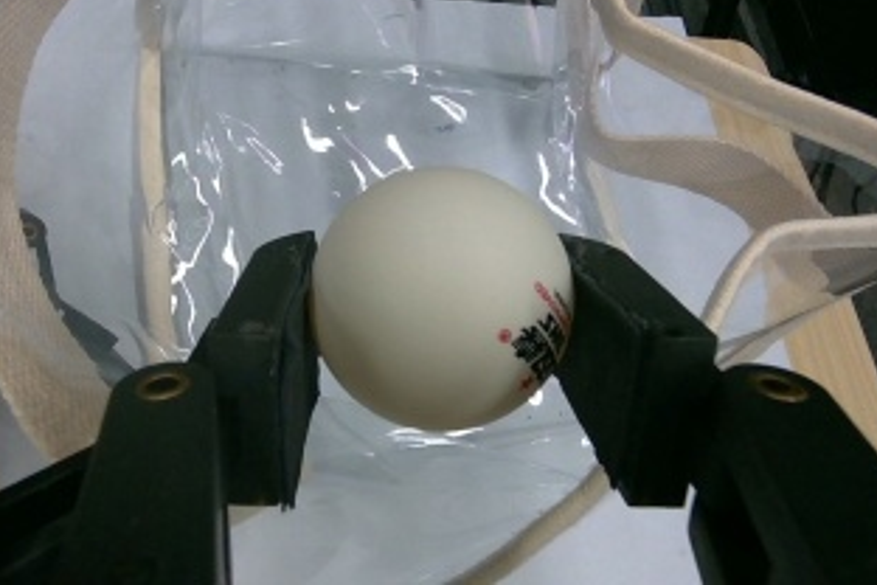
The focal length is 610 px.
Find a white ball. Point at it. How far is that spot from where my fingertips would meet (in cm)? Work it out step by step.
Where the fingertips would meet: pixel (432, 282), depth ≈ 11.2 cm
White ball: pixel (439, 296), depth ≈ 7.8 cm
Ahead = object depth − fingertip depth = 7.8 − 11.2 = -3.4 cm
Right of the fingertips ≈ -0.2 cm
Down from the fingertips ≈ 0.0 cm
Distance = √(ahead² + right² + down²) = √((-3.4)² + (-0.2)² + 0.0²) = 3.4 cm
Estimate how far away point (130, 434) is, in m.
0.060
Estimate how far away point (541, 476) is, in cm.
29.4
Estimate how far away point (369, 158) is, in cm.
32.0
